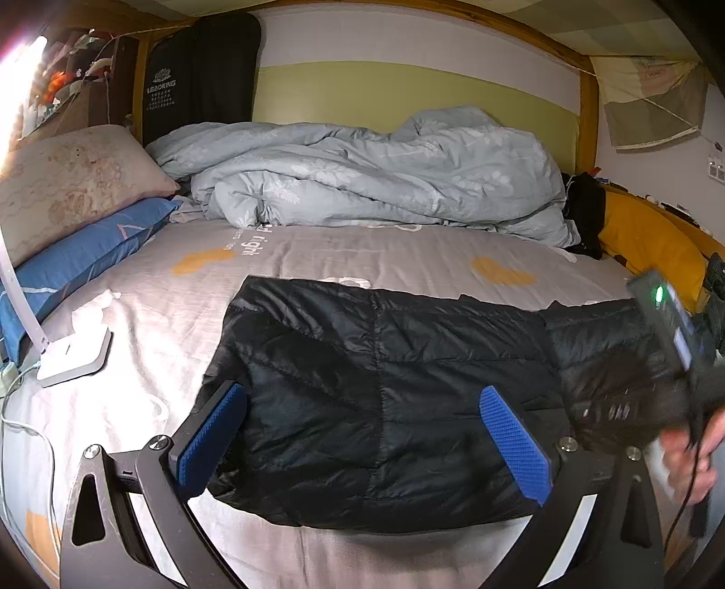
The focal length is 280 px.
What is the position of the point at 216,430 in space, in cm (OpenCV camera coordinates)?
(-5.2, 4.6, 8.2)

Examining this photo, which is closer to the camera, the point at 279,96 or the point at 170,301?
the point at 170,301

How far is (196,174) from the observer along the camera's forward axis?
2.193ft

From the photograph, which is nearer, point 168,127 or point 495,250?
point 495,250

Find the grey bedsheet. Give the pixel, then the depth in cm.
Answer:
(317, 254), 53.7 cm

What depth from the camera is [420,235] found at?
628 mm

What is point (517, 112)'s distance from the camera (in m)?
0.837

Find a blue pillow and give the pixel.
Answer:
[82, 258]

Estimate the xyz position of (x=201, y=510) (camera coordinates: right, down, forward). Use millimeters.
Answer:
(-112, 146, 129)

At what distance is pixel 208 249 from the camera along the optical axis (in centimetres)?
53.3

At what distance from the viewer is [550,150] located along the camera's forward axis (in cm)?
91.6

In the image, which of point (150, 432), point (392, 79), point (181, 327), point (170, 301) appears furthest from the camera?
point (392, 79)

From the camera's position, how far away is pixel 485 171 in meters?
0.642

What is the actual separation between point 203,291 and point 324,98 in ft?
2.830

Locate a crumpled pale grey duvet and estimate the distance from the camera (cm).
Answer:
(372, 177), 62.4 cm

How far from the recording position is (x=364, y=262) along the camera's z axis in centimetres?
51.7

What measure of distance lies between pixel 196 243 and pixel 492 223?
2.501ft

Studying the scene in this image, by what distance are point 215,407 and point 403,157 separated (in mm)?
761

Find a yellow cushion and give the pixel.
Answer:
(644,245)

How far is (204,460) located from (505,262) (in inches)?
23.90

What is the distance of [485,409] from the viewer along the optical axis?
0.354 feet

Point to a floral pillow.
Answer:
(68, 181)

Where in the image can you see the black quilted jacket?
[385,385]
